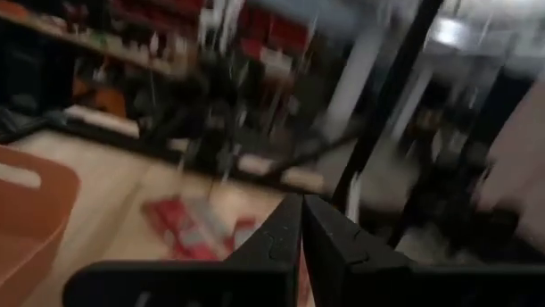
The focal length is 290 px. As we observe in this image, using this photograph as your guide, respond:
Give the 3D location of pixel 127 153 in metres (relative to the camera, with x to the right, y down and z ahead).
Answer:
(-0.334, -0.001, 0.671)

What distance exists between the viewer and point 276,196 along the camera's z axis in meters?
0.731

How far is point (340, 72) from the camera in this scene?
3726mm

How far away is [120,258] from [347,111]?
370.2 cm

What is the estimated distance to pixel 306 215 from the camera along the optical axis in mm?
91

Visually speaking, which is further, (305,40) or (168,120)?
(305,40)

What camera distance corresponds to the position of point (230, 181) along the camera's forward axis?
28.43 inches

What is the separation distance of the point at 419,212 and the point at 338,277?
34.77 inches

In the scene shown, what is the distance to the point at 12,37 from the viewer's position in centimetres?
250.4

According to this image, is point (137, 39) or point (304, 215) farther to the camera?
point (137, 39)

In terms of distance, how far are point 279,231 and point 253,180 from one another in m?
0.675

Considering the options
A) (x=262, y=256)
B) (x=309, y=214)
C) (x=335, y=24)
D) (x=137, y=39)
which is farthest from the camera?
(x=335, y=24)

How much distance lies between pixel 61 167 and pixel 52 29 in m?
2.856

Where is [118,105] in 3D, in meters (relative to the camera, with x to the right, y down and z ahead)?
(-1.364, -0.421, 2.573)

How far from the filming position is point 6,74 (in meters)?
2.377

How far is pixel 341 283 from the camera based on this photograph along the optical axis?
0.205 feet

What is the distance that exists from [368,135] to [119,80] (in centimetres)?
260.7

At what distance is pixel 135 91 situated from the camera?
282.3cm

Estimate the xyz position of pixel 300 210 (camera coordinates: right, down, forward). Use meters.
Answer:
(0.009, 0.018, 0.089)

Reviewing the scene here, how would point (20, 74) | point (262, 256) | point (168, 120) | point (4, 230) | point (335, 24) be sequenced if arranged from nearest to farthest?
point (262, 256)
point (4, 230)
point (168, 120)
point (20, 74)
point (335, 24)

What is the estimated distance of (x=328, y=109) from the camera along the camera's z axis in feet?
12.519

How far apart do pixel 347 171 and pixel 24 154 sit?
64.0cm

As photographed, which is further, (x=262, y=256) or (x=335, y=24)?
(x=335, y=24)
